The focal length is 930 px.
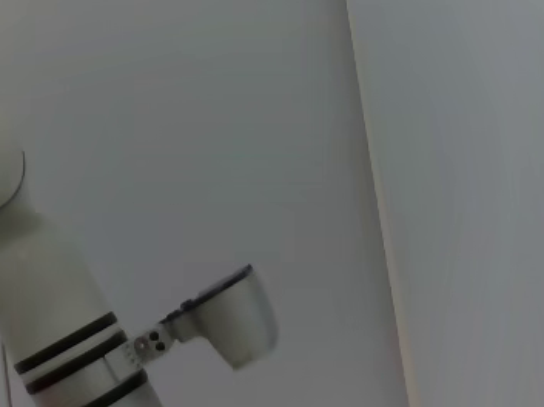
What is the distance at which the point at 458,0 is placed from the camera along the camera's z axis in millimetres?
801

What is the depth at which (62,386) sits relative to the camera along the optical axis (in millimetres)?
483

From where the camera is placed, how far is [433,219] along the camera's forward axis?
0.856 metres

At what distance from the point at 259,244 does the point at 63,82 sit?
0.241m

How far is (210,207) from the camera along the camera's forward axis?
89.4 centimetres

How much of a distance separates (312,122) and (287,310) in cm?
19.0

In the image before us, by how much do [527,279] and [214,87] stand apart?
1.150ft

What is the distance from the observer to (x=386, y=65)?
0.906m

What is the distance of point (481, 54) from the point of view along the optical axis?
0.779 metres

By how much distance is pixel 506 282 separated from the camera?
0.770 metres

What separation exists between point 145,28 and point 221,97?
0.098m

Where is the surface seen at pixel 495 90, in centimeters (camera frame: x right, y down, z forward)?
(18.1, -9.2, 76.6)

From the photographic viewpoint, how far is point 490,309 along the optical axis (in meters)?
0.792

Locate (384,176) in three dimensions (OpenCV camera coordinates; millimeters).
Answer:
(111, -27, 925)

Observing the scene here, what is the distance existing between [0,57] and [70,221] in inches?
6.34

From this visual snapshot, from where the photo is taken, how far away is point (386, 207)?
3.041 feet

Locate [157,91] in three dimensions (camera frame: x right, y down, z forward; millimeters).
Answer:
(-109, -107, 888)

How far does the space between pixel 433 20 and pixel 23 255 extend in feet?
1.578
